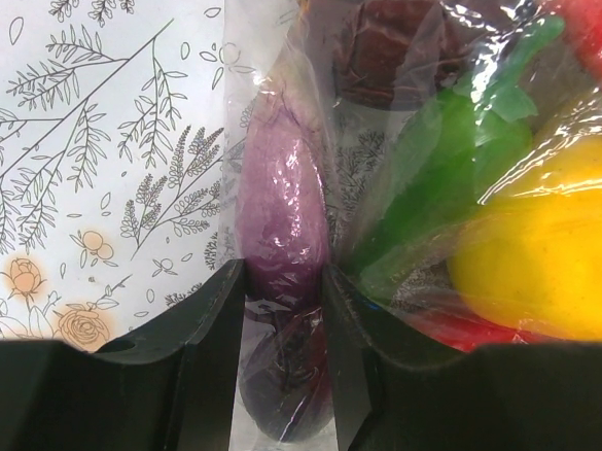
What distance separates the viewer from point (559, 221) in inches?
4.22

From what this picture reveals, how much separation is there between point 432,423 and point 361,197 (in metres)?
0.111

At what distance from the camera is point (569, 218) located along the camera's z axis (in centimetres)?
10.6

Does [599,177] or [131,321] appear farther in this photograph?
[131,321]

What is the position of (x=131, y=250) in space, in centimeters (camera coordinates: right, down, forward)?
(-8.0, 1.2, 18.6)

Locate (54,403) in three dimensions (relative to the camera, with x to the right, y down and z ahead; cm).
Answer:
(-2.2, 1.6, 3.5)

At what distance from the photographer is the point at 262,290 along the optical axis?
14.0 centimetres

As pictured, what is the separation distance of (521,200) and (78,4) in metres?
0.172

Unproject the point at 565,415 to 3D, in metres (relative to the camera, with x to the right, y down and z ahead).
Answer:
(0.020, 0.014, 0.031)

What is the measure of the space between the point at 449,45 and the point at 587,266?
66 millimetres

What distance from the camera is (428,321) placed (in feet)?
0.455

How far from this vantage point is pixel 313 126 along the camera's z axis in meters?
0.129

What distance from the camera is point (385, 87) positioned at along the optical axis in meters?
0.122

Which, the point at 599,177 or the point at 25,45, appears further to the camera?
the point at 25,45

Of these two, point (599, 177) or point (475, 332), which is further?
point (475, 332)

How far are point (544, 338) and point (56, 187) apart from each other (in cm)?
19.7

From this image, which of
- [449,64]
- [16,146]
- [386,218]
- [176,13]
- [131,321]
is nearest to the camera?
[449,64]

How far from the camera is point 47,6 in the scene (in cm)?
15.3

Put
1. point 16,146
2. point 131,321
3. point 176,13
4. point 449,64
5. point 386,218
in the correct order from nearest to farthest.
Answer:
point 449,64, point 386,218, point 176,13, point 16,146, point 131,321

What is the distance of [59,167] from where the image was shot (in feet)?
0.573

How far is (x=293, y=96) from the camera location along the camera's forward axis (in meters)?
0.128

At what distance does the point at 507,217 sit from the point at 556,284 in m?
0.021

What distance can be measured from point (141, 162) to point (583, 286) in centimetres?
16.2
